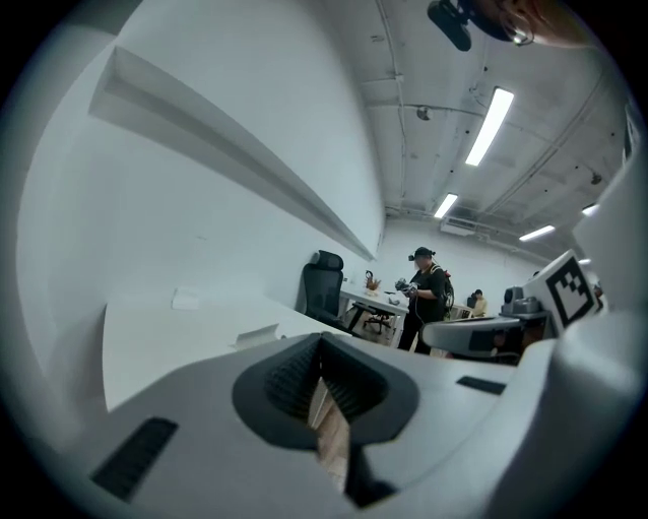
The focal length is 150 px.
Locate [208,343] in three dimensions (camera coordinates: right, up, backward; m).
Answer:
(-0.340, -0.250, -0.356)

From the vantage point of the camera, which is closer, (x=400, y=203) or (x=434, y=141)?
(x=434, y=141)

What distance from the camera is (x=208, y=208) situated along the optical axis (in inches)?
21.02

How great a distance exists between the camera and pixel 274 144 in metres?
0.559

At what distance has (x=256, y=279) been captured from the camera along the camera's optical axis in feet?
2.836

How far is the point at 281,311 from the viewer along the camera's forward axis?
0.772 m

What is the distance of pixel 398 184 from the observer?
3060 millimetres

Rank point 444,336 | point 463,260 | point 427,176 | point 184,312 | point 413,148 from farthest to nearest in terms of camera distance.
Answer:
point 463,260 → point 427,176 → point 413,148 → point 184,312 → point 444,336

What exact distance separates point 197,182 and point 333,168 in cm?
91.8

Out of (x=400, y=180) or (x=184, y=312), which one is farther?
(x=400, y=180)

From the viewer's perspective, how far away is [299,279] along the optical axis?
1.274 m

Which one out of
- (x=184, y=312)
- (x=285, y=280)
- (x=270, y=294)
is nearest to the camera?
(x=184, y=312)

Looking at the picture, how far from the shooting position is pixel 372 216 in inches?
106.25

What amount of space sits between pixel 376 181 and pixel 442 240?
319.6 centimetres

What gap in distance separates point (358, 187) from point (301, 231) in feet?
3.215

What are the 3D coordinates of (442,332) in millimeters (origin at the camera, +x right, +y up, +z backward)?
(117, -73, -121)

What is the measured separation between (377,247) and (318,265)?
3.176 metres

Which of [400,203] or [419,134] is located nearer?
[419,134]

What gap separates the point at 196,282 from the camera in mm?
548

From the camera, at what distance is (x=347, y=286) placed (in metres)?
2.149

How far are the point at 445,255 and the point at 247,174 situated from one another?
5212 millimetres

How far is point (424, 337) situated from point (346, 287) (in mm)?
1926

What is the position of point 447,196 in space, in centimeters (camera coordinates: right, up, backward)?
(231.6, 118.1, -229.5)
